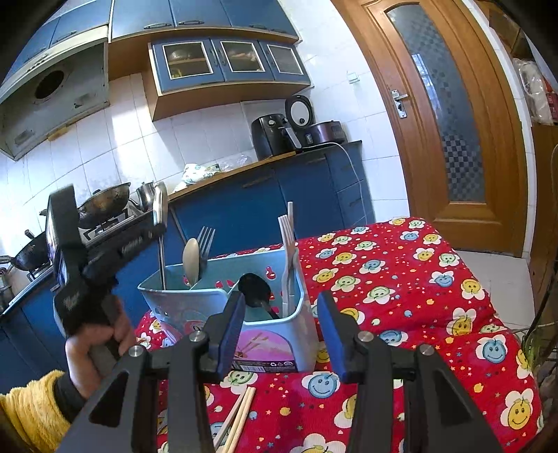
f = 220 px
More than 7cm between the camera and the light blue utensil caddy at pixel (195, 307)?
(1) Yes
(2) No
(1)
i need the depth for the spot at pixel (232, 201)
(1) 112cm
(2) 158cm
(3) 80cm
(3)
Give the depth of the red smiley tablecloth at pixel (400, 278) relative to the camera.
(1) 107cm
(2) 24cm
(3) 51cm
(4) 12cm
(2)
